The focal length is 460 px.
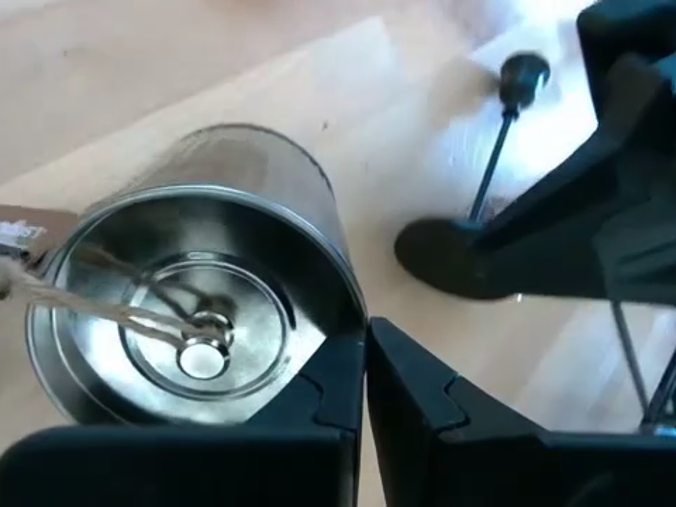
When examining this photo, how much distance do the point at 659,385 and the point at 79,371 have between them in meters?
0.596

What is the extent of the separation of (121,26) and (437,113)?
0.188m

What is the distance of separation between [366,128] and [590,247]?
15.2cm

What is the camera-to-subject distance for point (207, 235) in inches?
4.14

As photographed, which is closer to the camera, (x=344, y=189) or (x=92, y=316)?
(x=92, y=316)

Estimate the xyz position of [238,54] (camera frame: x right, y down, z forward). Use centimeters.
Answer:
(-4.6, -9.2, 20.9)

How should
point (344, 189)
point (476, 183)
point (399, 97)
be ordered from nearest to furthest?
point (344, 189), point (399, 97), point (476, 183)

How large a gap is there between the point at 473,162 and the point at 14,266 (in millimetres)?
275

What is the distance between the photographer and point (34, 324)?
10.6cm

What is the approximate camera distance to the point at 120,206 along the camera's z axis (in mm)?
99

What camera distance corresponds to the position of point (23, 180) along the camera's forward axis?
156 millimetres

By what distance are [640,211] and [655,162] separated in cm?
3.2

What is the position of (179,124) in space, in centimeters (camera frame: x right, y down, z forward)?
(-6.8, -5.5, 19.1)

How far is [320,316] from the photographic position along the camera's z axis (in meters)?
0.111

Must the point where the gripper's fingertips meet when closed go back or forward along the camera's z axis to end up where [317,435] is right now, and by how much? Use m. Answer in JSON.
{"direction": "back", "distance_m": 0.075}

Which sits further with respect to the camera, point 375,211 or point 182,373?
point 375,211

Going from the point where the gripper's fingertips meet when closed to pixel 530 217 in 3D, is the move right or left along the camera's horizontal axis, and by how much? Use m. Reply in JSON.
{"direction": "right", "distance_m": 0.059}

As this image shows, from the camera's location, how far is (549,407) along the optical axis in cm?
37.8

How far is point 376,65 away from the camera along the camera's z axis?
261 millimetres

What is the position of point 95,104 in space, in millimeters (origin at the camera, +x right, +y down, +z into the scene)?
(-94, -57, 171)

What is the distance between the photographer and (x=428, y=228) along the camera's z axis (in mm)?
232

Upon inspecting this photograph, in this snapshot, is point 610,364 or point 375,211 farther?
point 610,364

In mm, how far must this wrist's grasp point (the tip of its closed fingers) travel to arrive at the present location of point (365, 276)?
146

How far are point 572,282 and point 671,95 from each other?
6.2 centimetres

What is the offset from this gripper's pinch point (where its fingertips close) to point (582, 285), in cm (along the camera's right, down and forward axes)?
(6.9, -1.1, 3.1)

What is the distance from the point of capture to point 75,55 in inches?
6.57

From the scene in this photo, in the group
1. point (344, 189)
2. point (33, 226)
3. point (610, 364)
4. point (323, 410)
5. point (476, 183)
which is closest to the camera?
point (323, 410)
